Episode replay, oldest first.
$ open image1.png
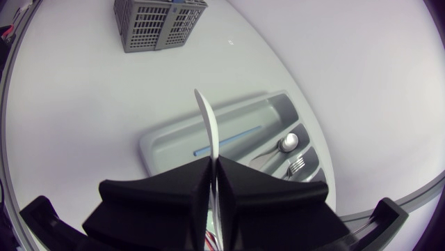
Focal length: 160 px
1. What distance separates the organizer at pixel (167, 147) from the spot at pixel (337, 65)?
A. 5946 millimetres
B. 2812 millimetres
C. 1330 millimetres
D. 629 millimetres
D
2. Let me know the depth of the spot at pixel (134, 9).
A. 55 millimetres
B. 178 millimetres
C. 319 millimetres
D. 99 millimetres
B
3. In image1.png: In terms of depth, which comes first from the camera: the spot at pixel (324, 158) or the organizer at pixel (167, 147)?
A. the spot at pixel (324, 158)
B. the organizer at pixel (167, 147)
B
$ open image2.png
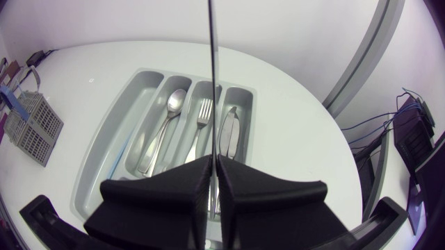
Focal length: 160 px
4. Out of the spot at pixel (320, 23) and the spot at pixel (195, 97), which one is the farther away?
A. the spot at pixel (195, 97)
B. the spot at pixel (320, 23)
B
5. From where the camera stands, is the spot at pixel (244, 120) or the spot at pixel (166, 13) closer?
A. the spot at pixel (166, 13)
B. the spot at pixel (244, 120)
B
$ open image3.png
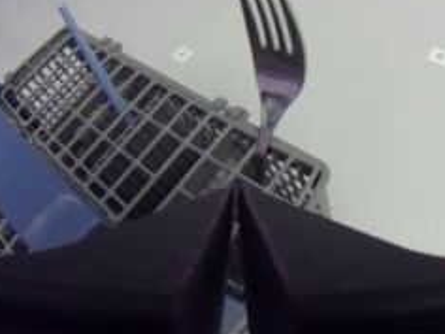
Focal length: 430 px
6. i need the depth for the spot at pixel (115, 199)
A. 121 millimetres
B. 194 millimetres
B
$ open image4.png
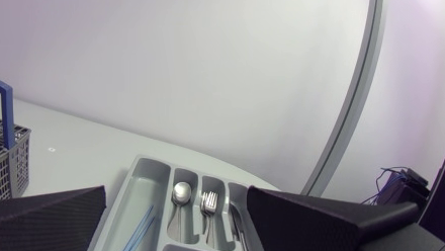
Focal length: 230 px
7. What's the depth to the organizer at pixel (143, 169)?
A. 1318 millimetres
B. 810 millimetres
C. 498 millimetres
C
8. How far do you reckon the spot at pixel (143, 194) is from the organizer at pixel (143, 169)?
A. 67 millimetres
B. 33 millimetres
A
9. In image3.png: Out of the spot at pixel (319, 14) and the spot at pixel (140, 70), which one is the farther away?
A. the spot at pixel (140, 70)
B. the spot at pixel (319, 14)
B
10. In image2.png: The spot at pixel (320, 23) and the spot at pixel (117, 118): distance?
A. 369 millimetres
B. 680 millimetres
B
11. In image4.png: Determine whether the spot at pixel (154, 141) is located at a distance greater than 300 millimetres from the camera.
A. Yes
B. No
A
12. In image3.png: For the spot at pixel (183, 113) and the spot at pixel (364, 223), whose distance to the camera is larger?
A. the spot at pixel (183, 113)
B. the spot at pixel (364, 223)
B
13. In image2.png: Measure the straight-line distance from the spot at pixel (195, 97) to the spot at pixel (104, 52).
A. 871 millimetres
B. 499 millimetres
B
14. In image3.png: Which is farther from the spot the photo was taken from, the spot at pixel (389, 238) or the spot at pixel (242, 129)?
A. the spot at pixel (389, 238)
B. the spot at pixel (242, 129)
A
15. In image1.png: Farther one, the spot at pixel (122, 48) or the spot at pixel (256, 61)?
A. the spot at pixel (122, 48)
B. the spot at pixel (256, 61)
B
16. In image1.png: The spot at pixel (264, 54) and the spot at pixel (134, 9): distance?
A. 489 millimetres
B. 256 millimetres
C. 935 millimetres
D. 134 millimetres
A
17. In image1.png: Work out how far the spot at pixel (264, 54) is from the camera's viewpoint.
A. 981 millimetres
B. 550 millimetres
B
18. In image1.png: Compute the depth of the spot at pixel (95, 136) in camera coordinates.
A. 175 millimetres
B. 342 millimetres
A
